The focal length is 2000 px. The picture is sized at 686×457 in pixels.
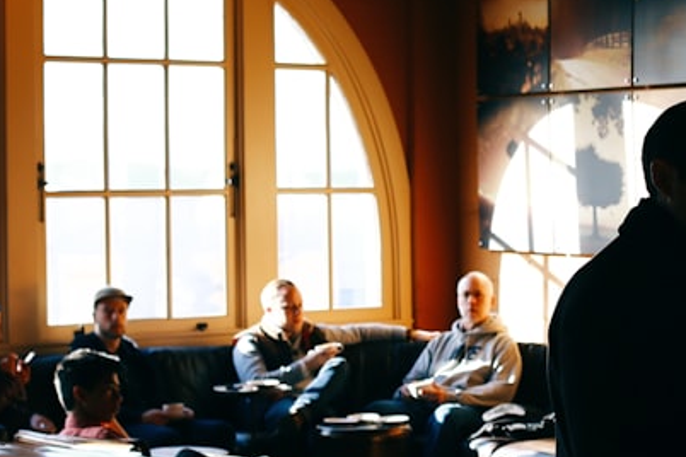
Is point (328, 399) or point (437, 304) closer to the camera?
point (328, 399)

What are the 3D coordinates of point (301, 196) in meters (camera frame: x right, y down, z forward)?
(-0.25, -0.19, 12.05)

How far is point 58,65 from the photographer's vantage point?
1114cm

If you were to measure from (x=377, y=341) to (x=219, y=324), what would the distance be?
950 mm

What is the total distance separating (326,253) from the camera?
12138mm

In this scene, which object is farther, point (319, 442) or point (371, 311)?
point (371, 311)

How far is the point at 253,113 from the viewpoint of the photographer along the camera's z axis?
11.8m

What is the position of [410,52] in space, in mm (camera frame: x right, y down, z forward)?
(418, -1095, 12355)

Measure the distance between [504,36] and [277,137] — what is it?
4.89 feet

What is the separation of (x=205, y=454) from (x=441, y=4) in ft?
15.7

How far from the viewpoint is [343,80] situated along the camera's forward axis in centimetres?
1215

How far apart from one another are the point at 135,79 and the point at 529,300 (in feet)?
8.65

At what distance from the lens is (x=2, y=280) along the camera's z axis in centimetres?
1097

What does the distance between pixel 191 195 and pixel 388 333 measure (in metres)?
1.40

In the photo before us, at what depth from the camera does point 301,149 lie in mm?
12043

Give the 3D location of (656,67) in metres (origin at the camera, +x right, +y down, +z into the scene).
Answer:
(1.70, -0.88, 10.78)

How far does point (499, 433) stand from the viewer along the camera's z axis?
32.4ft

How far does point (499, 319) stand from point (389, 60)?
208 centimetres

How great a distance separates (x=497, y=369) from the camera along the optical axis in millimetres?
10750

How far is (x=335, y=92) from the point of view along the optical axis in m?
12.2
